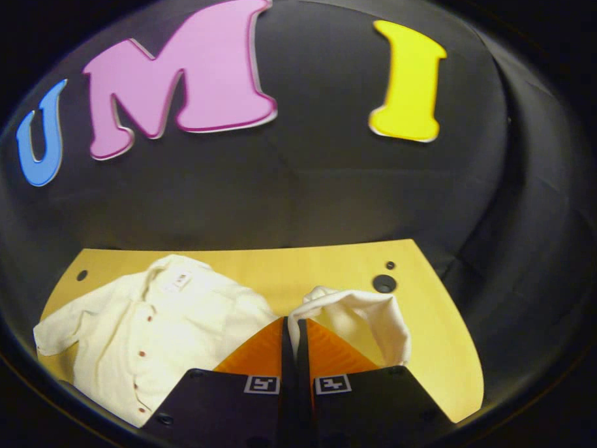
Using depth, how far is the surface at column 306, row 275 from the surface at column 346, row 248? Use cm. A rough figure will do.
about 13 cm
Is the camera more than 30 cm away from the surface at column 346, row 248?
yes
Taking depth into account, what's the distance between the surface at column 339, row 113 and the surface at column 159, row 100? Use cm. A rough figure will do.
about 27 cm
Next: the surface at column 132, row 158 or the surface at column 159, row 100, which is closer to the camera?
the surface at column 159, row 100
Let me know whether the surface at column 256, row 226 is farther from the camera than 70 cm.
no
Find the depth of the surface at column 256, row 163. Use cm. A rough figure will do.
about 32 cm
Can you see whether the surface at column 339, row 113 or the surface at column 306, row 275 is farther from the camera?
the surface at column 306, row 275
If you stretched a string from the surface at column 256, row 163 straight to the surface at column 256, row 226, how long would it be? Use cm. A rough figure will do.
about 15 cm
